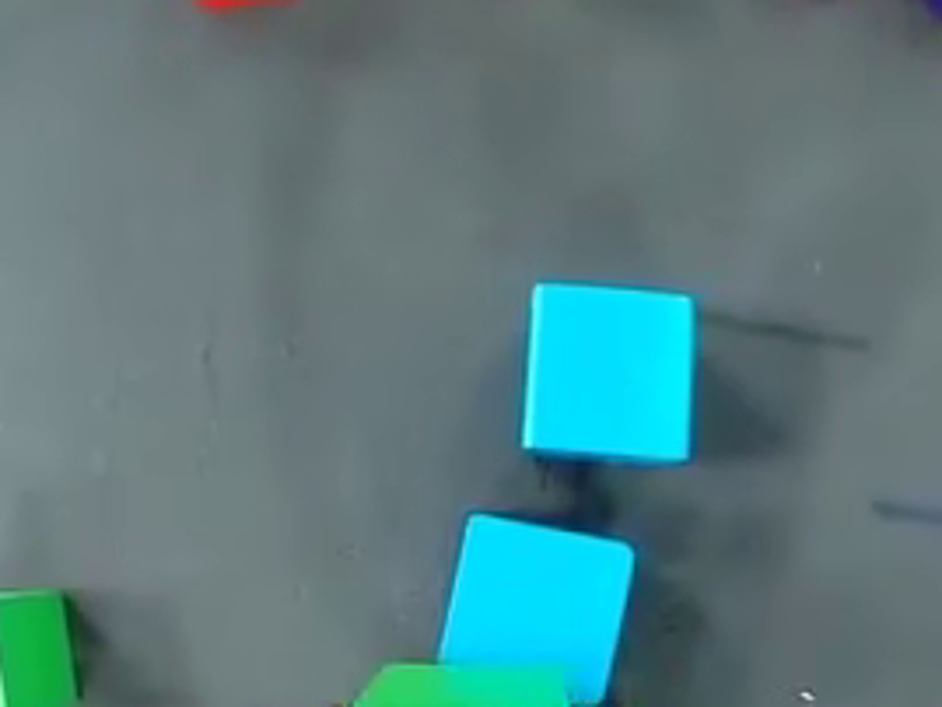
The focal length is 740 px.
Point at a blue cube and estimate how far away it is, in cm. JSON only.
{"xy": [611, 351], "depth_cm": 13.0}
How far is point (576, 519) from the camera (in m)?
0.157
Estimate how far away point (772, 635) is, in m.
0.152
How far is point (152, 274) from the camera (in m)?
0.169
